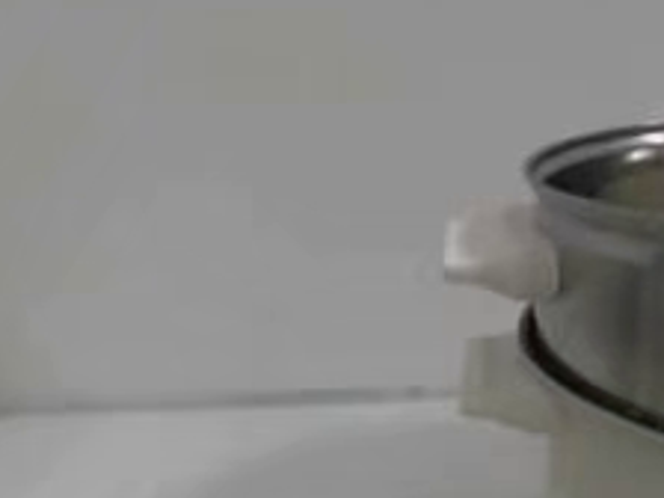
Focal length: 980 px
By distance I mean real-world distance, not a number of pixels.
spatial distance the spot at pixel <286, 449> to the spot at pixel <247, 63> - 10.5 inches
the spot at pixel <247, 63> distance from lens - 27.2 inches
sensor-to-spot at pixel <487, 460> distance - 24.6 inches
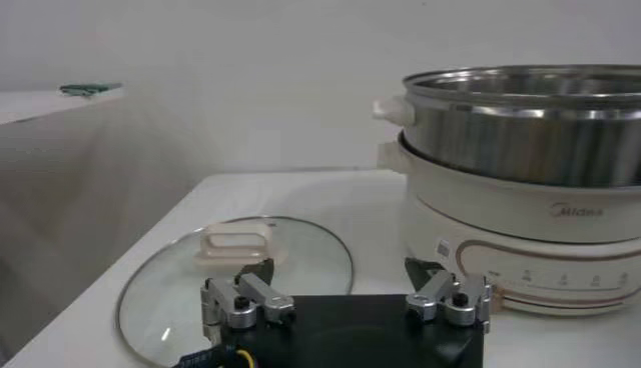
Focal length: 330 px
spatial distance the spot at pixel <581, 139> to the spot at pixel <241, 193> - 21.5 inches
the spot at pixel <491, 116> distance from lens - 10.6 inches
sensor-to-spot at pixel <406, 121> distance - 13.9 inches
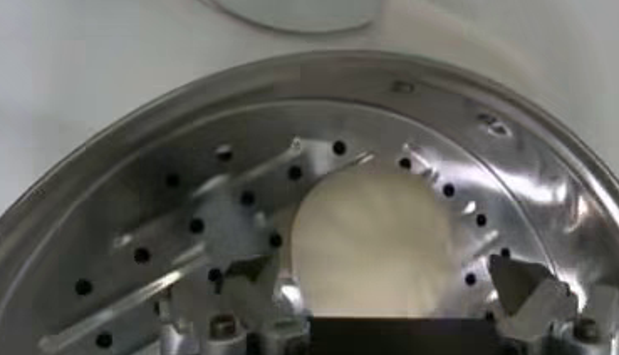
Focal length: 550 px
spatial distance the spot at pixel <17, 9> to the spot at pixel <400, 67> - 10.6 inches
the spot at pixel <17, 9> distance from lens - 14.4 inches
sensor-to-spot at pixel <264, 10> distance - 15.9 inches
